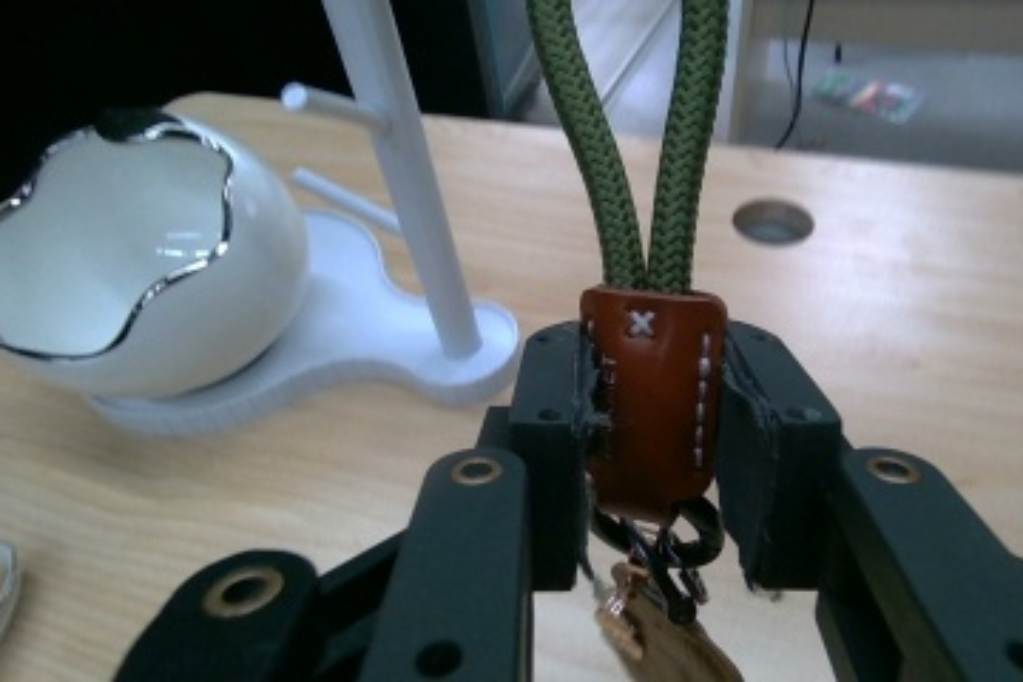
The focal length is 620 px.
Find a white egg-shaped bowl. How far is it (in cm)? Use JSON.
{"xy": [154, 234], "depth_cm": 31.5}
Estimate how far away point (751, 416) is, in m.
0.080
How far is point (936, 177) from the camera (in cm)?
40.4
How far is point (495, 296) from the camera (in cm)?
35.0
